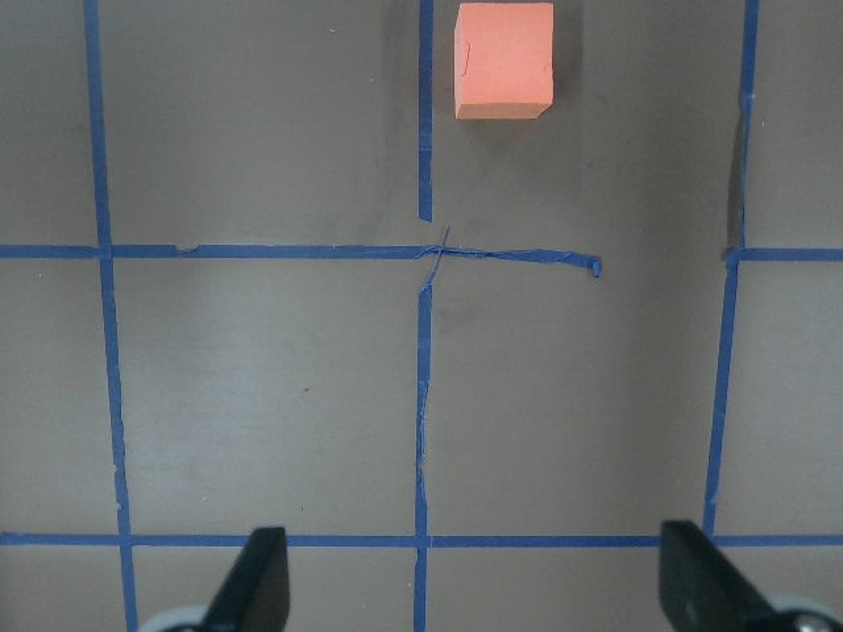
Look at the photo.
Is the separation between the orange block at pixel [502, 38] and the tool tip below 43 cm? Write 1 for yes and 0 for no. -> 1
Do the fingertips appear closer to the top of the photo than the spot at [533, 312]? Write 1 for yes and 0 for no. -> 0
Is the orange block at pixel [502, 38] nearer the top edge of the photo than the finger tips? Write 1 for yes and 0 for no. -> 1
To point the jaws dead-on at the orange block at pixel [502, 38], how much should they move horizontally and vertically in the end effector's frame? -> right 3.5 cm / up 21.0 cm
